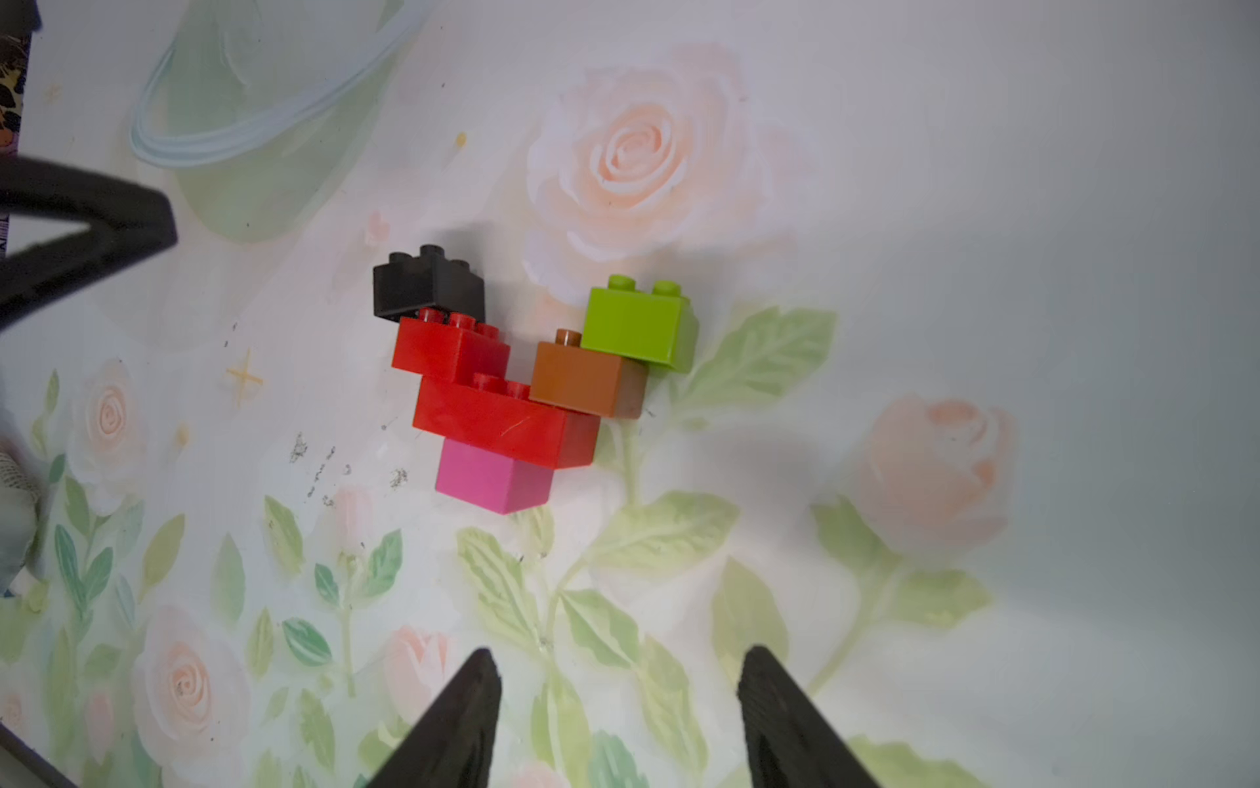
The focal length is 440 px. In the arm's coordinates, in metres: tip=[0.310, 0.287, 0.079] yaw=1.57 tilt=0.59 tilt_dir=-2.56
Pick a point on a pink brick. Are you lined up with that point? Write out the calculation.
Pink brick: at (505, 485)
Going straight down, the gripper lands at: (690, 561)
Gap right in the image ≈ -0.063 m
Gap up in the image ≈ 0.026 m
Image right, in the arm's axes = (cos(yaw), sin(yaw)) = (cos(1.57), sin(1.57)) = (0.001, 1.000)
Image up, in the arm's axes = (-sin(yaw), cos(yaw)) = (-1.000, 0.001)
Move = gap right × image right + gap up × image up = -0.063 × (0.001, 1.000) + 0.026 × (-1.000, 0.001) = (-0.026, -0.063) m
Target = tip + move = (0.310, 0.287) + (-0.026, -0.063) = (0.284, 0.224) m
Distance to move = √((-0.026)² + (-0.063)²) = 0.068 m
Lined up (within 0.02 m)? 0.068 ≥ 0.02, so no
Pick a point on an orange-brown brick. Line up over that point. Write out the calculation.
Orange-brown brick: at (588, 381)
Going straight down, the gripper lands at: (690, 561)
Gap right in the image ≈ -0.028 m
Gap up in the image ≈ 0.061 m
Image right, in the arm's axes = (cos(yaw), sin(yaw)) = (cos(1.57), sin(1.57)) = (0.001, 1.000)
Image up, in the arm's axes = (-sin(yaw), cos(yaw)) = (-1.000, 0.001)
Move = gap right × image right + gap up × image up = -0.028 × (0.001, 1.000) + 0.061 × (-1.000, 0.001) = (-0.061, -0.028) m
Target = tip + move = (0.310, 0.287) + (-0.061, -0.028) = (0.249, 0.259) m
Distance to move = √((-0.061)² + (-0.028)²) = 0.067 m
Lined up to begin with (within 0.02 m)? 0.067 ≥ 0.02, so no
